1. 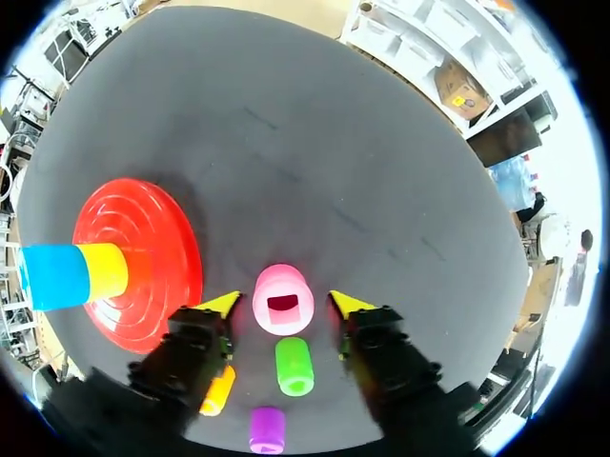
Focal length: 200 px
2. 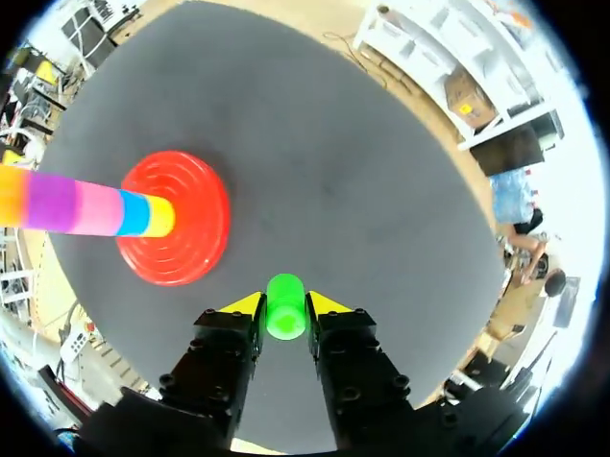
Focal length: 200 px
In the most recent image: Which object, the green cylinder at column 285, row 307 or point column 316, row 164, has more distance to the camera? point column 316, row 164
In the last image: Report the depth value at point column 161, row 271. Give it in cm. 19.6 cm
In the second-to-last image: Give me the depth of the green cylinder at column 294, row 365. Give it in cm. 11.1 cm
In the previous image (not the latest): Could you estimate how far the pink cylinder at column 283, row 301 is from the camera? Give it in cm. 11.1 cm
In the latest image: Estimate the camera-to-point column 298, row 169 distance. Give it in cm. 24.2 cm
